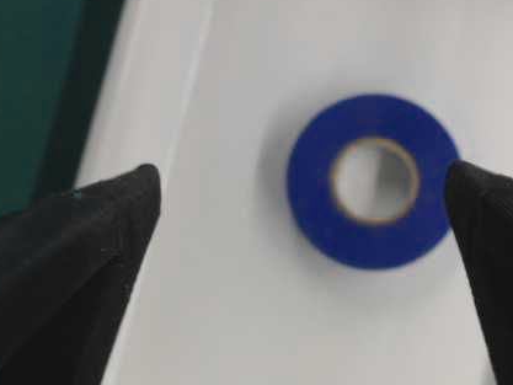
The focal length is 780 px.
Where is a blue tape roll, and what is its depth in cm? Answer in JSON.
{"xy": [367, 245], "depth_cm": 32.6}
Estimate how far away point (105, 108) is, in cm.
33.0
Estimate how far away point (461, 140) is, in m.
0.349
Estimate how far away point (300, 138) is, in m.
0.336
